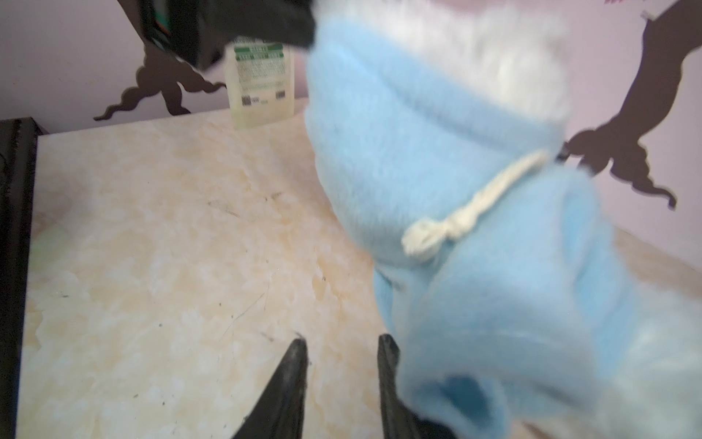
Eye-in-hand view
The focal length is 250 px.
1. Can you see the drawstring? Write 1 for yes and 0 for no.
1
